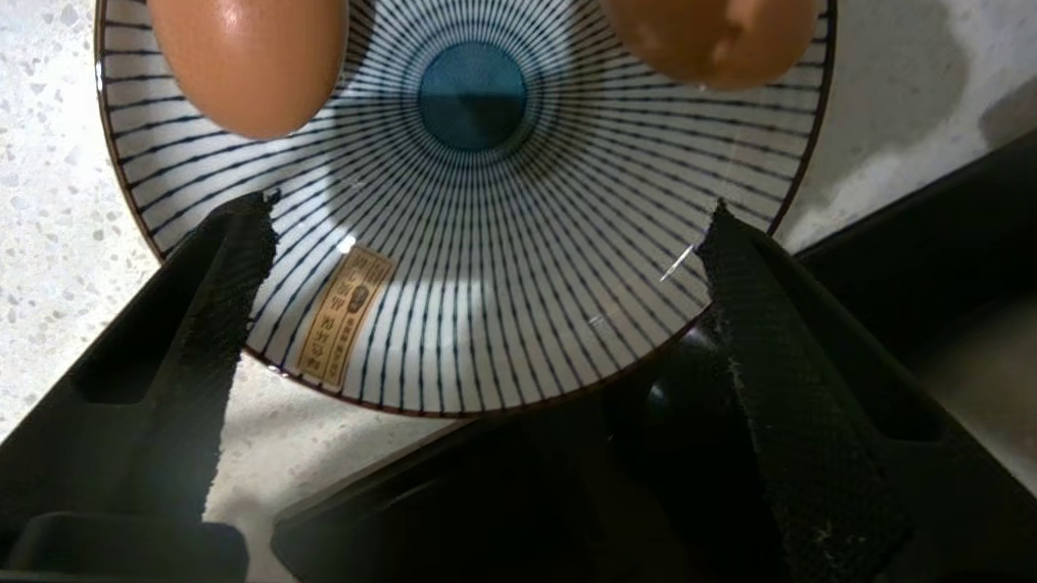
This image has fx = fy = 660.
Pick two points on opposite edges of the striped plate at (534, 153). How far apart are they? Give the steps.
Physical size ≈ 18.0 cm
Endpoints: (114, 153), (808, 153)
Size in the image = 808 − 114 = 694 px
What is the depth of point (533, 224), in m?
0.195
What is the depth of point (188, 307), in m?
0.096
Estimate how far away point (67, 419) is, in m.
0.077
